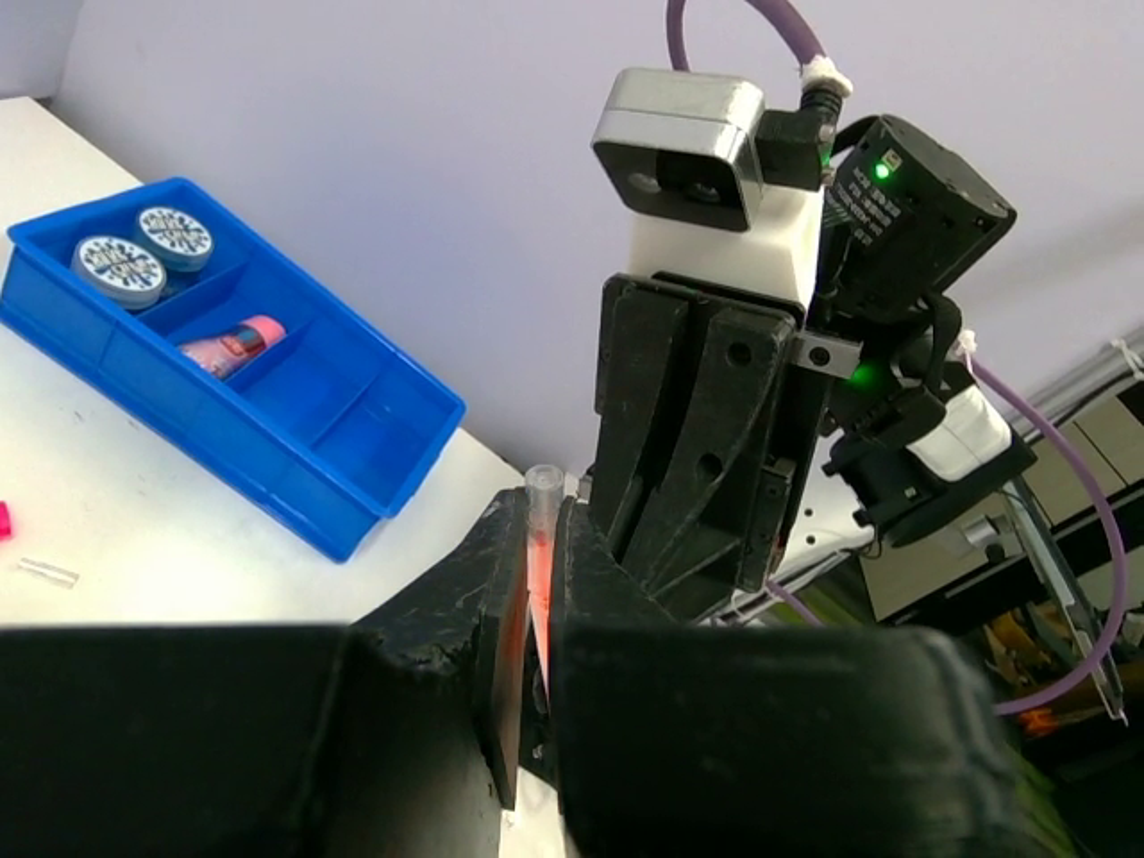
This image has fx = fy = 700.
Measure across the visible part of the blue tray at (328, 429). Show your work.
Physical span ≈ 34.7 cm
Edges: (47, 216), (419, 485)
Span in the image = sqrt((419 - 47)^2 + (485 - 216)^2) = 459 px
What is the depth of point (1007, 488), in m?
0.847
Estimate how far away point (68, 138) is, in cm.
70.8
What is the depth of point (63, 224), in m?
0.529
